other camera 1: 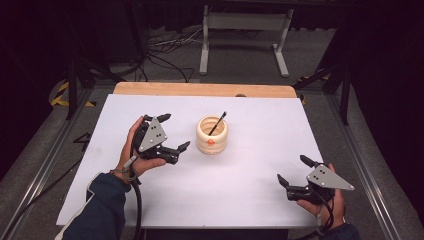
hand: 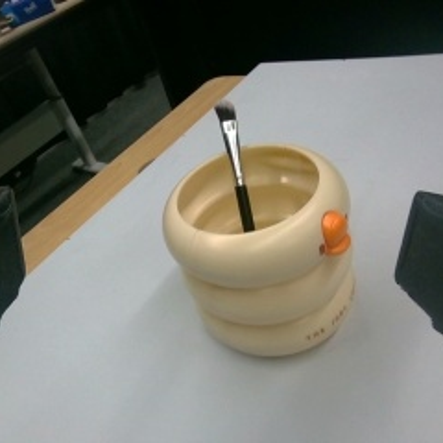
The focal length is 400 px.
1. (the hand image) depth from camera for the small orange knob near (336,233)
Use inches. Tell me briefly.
Roughly 7.3 in from the viewpoint.
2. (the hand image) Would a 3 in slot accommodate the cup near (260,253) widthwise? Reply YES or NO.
NO
